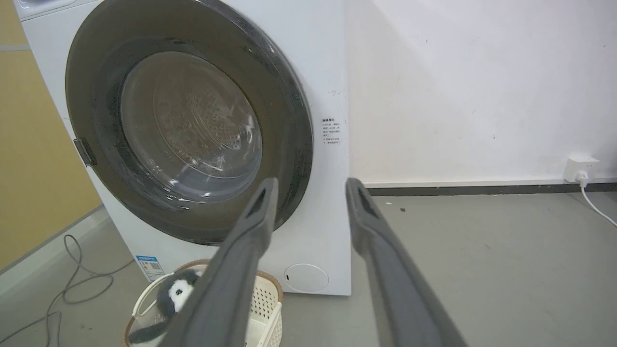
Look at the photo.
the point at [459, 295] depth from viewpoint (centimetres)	61.1
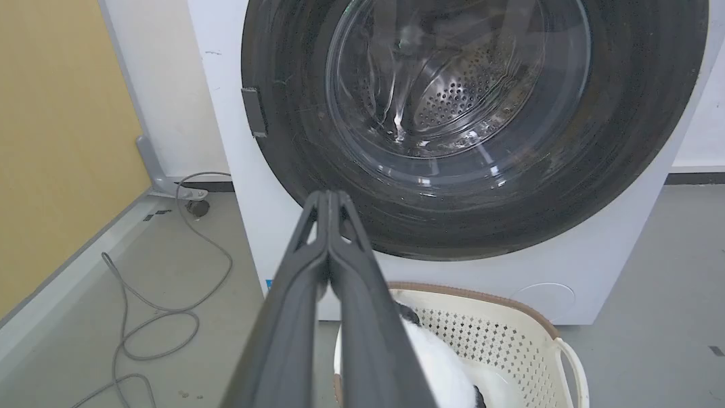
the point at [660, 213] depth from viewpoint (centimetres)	94.8
